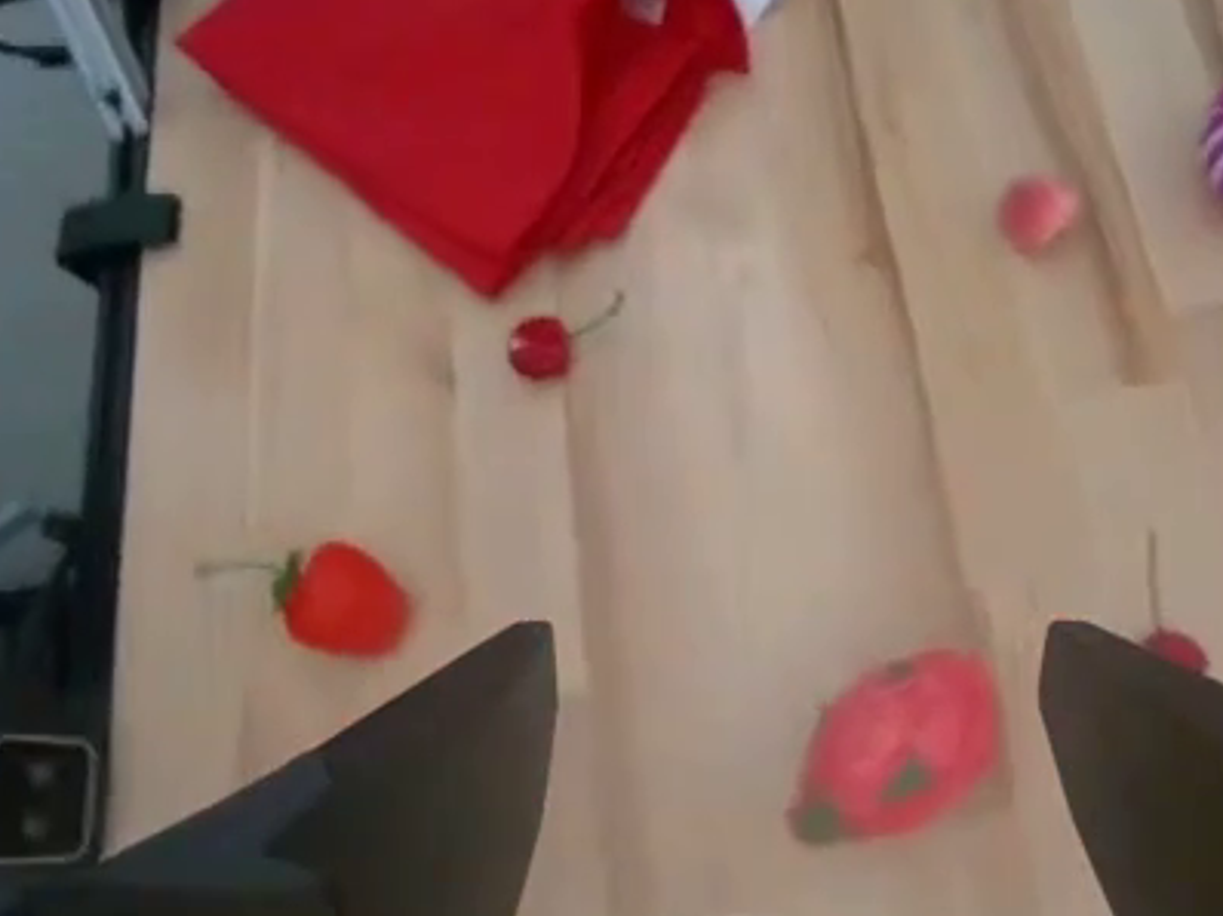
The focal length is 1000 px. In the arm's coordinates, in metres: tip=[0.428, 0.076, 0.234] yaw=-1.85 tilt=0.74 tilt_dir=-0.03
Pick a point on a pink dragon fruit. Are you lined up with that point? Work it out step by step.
Pink dragon fruit: at (901, 745)
Going straight down, the gripper lands at: (901, 773)
Error right in the picture ≈ 0.001 m
Error up in the picture ≈ 0.009 m
Picture right, in the arm's axes = (cos(yaw), sin(yaw)) = (cos(-1.85), sin(-1.85)) = (-0.276, -0.961)
Picture up, in the arm's axes = (-sin(yaw), cos(yaw)) = (0.961, -0.276)
Move = error right × picture right + error up × picture up = 0.001 × (-0.276, -0.961) + 0.009 × (0.961, -0.276) = (0.008, -0.003) m
New position = tip + move = (0.428, 0.076) + (0.008, -0.003) = (0.436, 0.073) m
Length of the move = √(0.008² + (-0.003)²) = 0.009 m
Lined up (within 0.02 m)? 0.009 < 0.02, so yes
